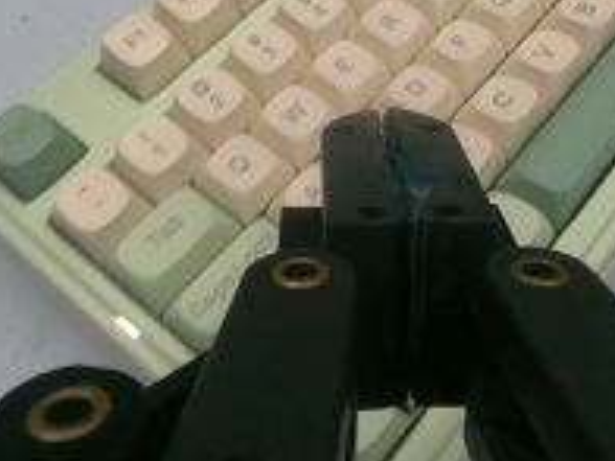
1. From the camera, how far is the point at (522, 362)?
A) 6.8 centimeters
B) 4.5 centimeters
A
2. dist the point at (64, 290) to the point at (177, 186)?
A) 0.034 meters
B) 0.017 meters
A
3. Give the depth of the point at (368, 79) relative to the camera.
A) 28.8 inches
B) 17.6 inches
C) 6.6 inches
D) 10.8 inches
C
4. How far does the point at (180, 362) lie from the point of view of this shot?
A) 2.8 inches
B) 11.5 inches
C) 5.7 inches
C
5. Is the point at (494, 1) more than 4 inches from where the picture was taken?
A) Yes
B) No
A
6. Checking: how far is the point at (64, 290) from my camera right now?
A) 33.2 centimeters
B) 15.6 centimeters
B
